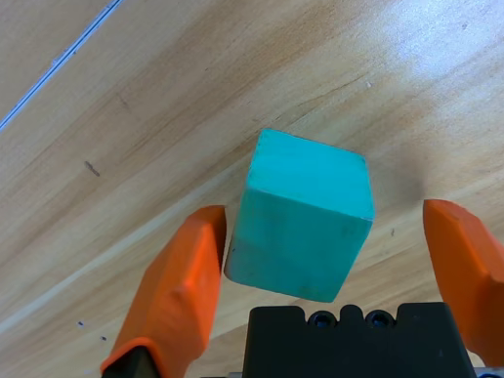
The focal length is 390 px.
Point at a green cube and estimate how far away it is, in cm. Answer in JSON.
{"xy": [306, 216], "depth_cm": 11.4}
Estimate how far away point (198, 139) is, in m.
0.147
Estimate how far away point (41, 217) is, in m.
0.173
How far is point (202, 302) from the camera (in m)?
0.107
